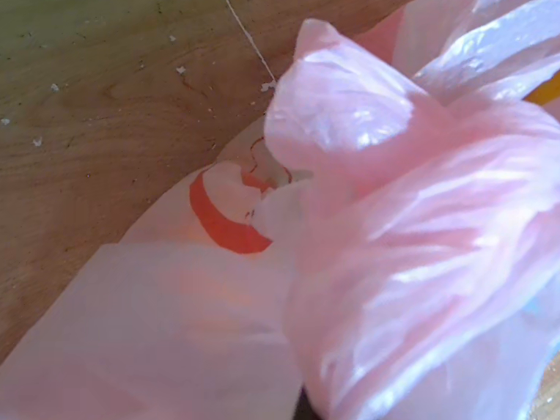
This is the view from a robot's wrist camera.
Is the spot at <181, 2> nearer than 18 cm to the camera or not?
No
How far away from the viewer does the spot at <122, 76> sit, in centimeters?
27.3 cm
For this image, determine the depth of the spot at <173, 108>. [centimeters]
27.8 cm
